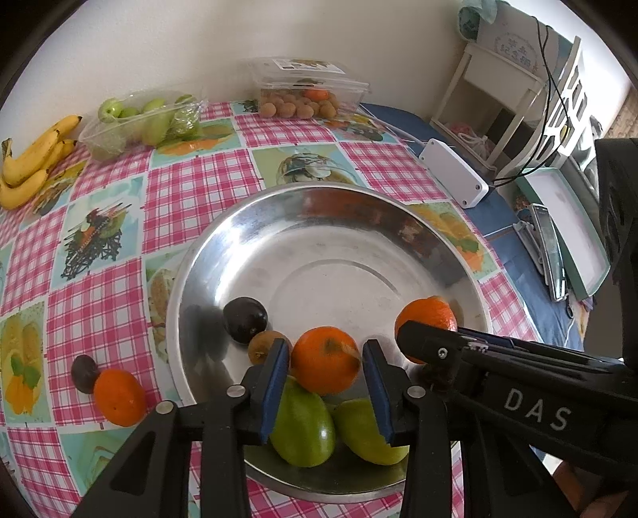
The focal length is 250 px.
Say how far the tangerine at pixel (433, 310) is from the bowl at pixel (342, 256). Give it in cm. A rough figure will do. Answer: Around 10 cm.
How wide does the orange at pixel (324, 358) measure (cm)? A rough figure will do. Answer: Somewhere near 3 cm.
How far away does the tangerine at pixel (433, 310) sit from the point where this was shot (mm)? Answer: Its depth is about 131 mm.
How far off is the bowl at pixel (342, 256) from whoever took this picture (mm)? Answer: The bowl at pixel (342, 256) sits about 205 mm away.
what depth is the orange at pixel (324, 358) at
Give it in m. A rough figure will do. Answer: Around 0.11 m.
